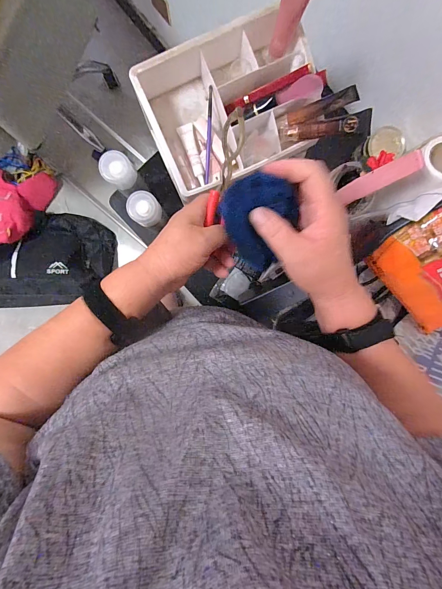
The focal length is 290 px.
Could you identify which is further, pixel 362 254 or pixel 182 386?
pixel 362 254

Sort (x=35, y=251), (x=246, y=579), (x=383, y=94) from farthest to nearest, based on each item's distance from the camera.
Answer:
(x=35, y=251), (x=383, y=94), (x=246, y=579)

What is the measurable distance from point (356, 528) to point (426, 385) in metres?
0.591

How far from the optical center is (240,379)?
0.668ft

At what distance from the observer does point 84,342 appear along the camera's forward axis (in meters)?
0.276

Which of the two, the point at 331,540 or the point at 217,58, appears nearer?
the point at 331,540

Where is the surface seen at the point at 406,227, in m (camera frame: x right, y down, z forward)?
(0.310, -0.111, 0.489)

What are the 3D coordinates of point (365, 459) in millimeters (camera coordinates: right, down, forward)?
(86, 99, 170)

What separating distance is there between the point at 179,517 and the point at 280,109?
0.476m

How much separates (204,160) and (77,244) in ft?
3.093

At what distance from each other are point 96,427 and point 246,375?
103mm

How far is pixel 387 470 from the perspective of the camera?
168 mm

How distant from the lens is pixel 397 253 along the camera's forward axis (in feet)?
1.664

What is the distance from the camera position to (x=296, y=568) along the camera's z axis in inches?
4.70

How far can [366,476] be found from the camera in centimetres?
15.9

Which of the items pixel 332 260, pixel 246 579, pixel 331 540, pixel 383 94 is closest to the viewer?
pixel 246 579

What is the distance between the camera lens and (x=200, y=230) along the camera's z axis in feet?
0.994

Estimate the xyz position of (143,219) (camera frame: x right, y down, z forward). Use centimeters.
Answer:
(-11.2, -10.8, 42.4)

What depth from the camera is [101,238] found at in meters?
1.226

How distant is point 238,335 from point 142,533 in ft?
0.556

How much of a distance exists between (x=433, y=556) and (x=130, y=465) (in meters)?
0.155

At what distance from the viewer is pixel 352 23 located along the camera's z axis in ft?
1.774

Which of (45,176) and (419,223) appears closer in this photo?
(419,223)
